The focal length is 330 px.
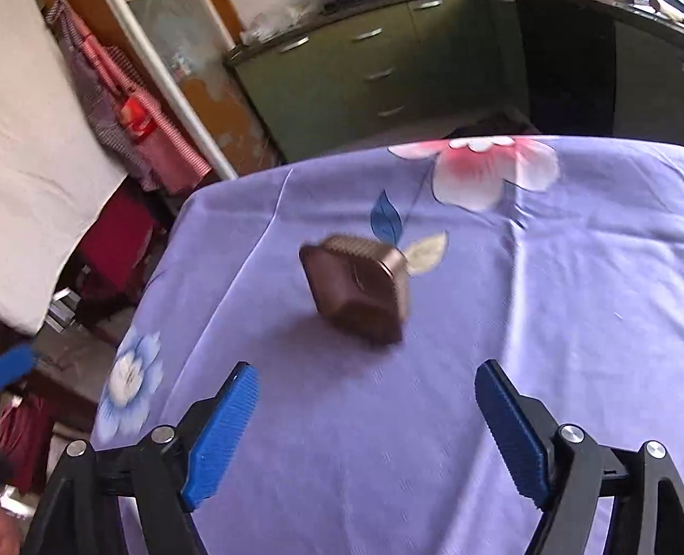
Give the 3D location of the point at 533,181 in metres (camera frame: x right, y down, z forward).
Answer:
(0.155, -0.080, 0.229)

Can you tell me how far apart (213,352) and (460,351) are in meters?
0.20

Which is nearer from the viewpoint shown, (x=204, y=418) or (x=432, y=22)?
(x=204, y=418)

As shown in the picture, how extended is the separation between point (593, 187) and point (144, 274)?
139.0 centimetres

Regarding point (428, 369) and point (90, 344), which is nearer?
point (428, 369)

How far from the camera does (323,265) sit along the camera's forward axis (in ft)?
0.66

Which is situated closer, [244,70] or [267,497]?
[267,497]

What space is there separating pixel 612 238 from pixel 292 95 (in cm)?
161.4

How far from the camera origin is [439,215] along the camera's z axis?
25.9 cm

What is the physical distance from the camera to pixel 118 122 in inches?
33.65

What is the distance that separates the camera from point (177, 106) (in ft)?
2.98

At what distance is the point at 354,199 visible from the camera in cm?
30.4

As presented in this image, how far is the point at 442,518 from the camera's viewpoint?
5.24 inches

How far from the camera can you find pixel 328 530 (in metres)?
0.15

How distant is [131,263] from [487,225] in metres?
1.26

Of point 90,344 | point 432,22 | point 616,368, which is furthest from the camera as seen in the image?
point 90,344

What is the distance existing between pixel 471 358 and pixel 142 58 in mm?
1203

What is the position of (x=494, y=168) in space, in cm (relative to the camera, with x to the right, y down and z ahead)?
(12.8, -9.3, 24.7)

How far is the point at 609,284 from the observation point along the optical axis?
0.17 meters

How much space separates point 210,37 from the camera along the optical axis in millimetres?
1197

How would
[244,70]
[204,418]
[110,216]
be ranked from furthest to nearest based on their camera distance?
1. [244,70]
2. [110,216]
3. [204,418]

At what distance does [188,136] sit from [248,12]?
1164 millimetres

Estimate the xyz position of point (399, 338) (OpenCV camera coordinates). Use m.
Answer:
(0.035, 0.038, 0.198)
